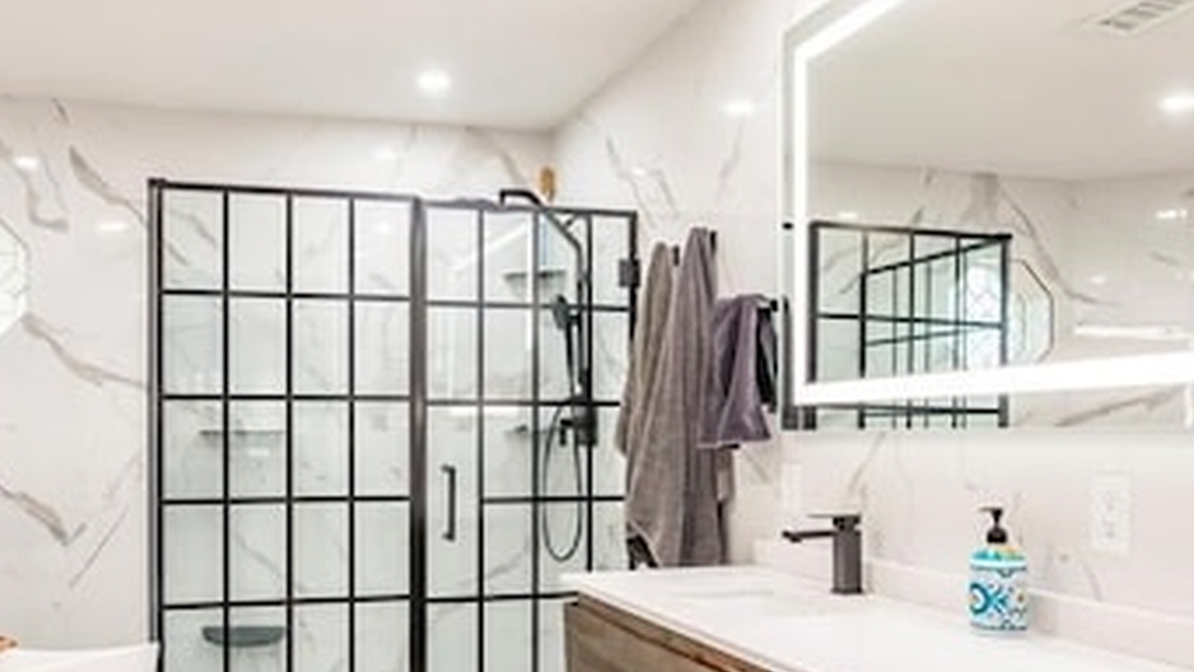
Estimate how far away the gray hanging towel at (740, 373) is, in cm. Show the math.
Endpoints: (746, 295), (736, 448)
True size ≈ 39.1 cm
Size in the image = √((746 − 736)² + (448 − 295)²) = 153 px
Focal length ≈ 1110 px
Distance from the camera = focal length × true size ÷ size in the image = 1110 × 39.1 ÷ 153 = 283.7 cm
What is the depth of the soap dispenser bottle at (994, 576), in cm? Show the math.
Endpoints: (998, 506), (997, 632)
True size ≈ 21.8 cm
Size in the image = √((998 − 997)² + (632 − 506)²) = 126 px
Distance from the camera = focal length × true size ÷ size in the image = 1110 × 21.8 ÷ 126 = 192.0 cm
